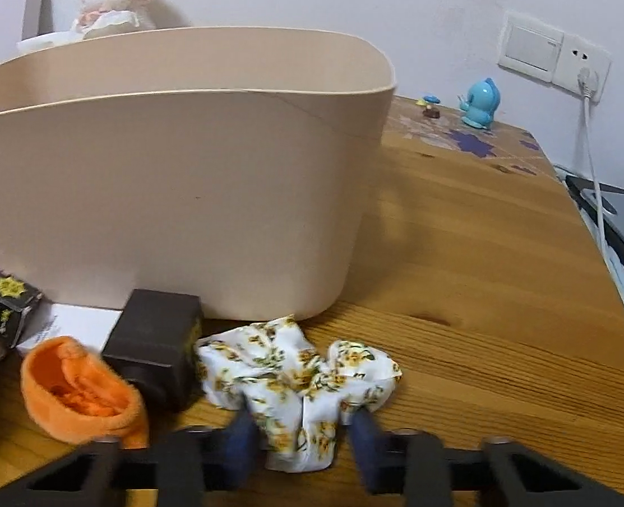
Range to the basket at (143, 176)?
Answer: 13.9 cm.
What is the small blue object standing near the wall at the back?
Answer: A small blue figurine
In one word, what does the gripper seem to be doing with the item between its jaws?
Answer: Grasping
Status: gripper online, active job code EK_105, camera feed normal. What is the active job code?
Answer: The active job code is EK_105.
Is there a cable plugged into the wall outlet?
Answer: Yes, a white cable is plugged into the outlet.
